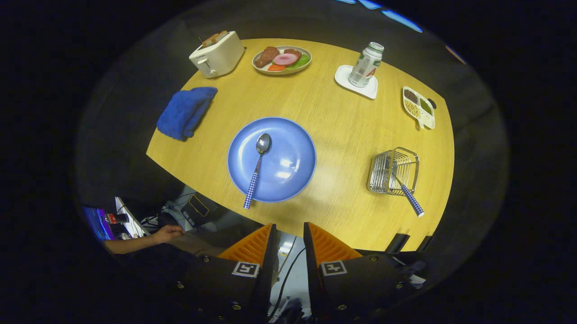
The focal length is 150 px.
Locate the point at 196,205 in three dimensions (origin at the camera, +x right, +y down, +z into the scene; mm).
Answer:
(-616, 282, 784)

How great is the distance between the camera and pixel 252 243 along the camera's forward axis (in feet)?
0.334

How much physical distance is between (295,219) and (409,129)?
1.467 feet

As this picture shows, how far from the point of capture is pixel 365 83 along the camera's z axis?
13.18 inches

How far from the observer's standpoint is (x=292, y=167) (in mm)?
342

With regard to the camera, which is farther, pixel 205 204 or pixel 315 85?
pixel 205 204

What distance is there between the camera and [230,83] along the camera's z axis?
0.394 m

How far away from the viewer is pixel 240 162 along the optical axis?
0.344 m

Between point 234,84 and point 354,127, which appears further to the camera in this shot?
point 234,84

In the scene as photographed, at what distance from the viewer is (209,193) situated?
1.162ft

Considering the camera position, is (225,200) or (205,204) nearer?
(225,200)

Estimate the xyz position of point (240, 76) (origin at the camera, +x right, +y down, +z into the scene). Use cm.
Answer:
(-18.1, -36.7, 39.7)

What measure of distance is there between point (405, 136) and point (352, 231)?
34.1 centimetres

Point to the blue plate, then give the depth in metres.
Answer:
[293, 148], 0.346 metres

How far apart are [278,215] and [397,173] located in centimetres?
33.6

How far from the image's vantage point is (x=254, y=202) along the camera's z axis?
13.61 inches

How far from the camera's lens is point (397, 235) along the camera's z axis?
299 millimetres

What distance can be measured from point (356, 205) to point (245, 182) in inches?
10.73

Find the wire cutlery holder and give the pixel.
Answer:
(393, 172)
